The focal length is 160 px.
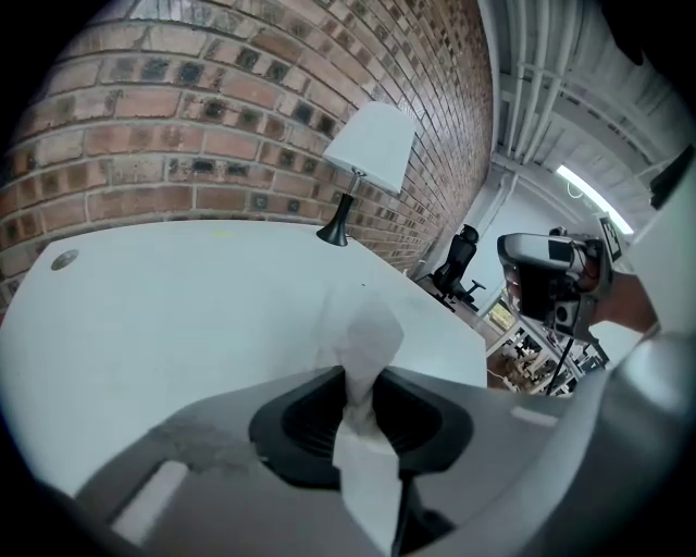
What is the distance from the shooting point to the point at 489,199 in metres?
2.102

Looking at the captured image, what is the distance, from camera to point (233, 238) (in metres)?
0.269

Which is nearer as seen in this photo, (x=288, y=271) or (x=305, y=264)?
(x=288, y=271)

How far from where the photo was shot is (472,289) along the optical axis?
1692 millimetres

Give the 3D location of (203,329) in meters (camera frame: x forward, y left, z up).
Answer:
(0.127, 0.146, -0.044)

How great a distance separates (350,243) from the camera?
508mm

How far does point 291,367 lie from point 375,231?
2.577 ft

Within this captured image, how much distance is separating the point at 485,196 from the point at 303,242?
3266 mm

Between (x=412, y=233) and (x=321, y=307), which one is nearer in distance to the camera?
(x=321, y=307)

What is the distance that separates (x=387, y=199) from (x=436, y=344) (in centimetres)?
68.3

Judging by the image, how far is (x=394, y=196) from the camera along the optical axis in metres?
0.737

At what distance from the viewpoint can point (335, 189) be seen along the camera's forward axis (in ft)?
1.620

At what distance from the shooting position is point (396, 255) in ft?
3.989

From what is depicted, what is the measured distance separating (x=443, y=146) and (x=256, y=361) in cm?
123.9

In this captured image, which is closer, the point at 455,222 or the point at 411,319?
the point at 411,319

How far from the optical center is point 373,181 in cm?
40.9

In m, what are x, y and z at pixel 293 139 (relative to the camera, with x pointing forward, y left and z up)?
(0.306, 0.142, 0.347)
